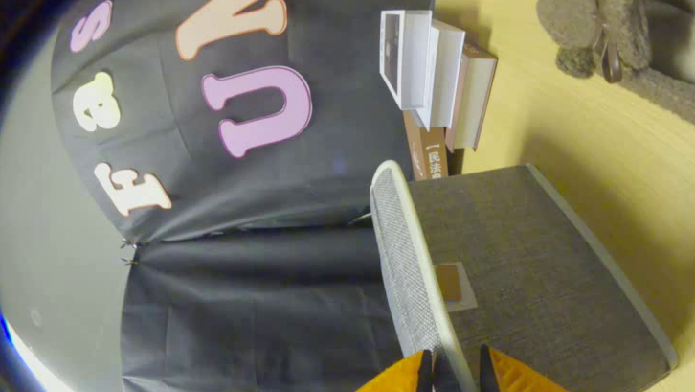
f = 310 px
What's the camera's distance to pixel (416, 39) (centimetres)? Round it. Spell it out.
Thirty-eight centimetres.

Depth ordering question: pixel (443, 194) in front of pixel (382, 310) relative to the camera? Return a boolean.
True

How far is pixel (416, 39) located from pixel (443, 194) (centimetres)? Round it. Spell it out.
Twenty-eight centimetres.

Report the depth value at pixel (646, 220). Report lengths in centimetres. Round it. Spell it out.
Fourteen centimetres.

